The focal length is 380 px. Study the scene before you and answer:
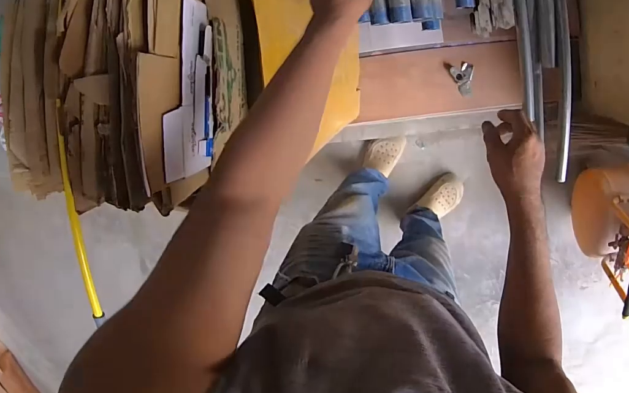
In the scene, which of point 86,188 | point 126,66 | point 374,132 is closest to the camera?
point 126,66

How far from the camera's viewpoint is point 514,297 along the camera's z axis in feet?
1.414

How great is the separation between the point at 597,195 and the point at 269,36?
109.1cm

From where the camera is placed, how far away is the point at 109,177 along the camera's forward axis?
482mm

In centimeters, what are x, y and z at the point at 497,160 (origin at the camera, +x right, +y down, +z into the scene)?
(24.7, -4.4, 46.7)

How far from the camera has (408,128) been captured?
114.5 centimetres

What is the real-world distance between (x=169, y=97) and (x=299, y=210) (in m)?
1.085

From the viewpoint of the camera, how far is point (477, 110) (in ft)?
3.479

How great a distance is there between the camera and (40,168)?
502 mm

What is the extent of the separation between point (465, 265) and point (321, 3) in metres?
1.346

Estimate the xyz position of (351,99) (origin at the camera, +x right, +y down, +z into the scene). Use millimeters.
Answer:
(101, -268, 1018)

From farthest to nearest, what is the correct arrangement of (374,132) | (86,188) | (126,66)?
(374,132) > (86,188) > (126,66)

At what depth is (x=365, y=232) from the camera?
0.784 meters

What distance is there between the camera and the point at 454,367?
0.281 metres

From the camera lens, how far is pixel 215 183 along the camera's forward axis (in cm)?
33.8

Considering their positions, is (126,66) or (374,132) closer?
(126,66)

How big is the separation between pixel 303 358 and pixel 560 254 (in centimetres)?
154.0

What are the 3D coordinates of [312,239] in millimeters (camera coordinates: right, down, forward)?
(-5, 80, 701)

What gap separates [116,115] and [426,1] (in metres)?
0.462

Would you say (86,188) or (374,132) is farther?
(374,132)

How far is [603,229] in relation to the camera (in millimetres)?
941

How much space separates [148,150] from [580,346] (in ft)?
7.015
